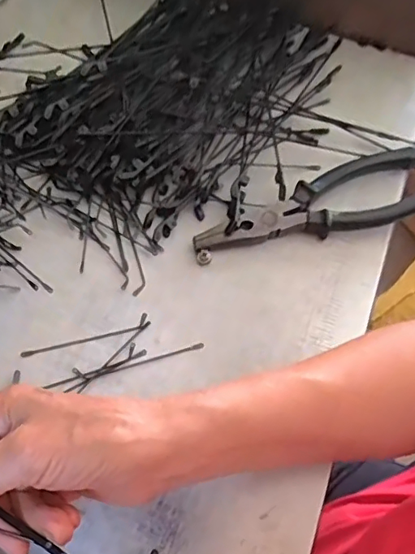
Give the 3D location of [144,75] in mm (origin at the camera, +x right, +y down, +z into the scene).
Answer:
(-51, -148, 444)

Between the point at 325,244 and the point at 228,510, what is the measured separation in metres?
0.206

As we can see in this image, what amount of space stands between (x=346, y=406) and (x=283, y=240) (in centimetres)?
15.8

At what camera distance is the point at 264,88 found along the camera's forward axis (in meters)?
0.458

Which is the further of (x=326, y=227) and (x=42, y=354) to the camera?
(x=326, y=227)

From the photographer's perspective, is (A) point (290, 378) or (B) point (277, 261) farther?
(B) point (277, 261)

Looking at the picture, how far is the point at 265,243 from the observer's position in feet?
1.342

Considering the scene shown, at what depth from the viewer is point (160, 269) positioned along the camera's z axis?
0.385 metres

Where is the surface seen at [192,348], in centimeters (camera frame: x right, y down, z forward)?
(-1.0, 4.8, 35.7)

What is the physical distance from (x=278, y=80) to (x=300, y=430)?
30.9 centimetres

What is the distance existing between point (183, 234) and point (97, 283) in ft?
0.241

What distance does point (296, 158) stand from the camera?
44.9 centimetres

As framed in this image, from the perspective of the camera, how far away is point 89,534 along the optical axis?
280mm

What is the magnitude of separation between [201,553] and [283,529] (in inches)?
2.01

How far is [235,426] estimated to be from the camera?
0.254 metres

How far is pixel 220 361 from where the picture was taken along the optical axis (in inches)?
13.97

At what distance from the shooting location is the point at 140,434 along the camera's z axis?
0.757ft

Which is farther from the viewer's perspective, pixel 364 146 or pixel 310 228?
pixel 364 146

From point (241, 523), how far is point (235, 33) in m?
0.379

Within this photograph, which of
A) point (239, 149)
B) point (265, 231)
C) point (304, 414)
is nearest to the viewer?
point (304, 414)

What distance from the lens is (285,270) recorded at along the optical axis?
40.2 centimetres

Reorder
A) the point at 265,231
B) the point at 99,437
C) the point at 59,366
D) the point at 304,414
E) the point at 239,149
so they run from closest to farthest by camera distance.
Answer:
1. the point at 99,437
2. the point at 304,414
3. the point at 59,366
4. the point at 265,231
5. the point at 239,149

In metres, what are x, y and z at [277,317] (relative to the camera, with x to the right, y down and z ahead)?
(0.046, 0.029, 0.374)
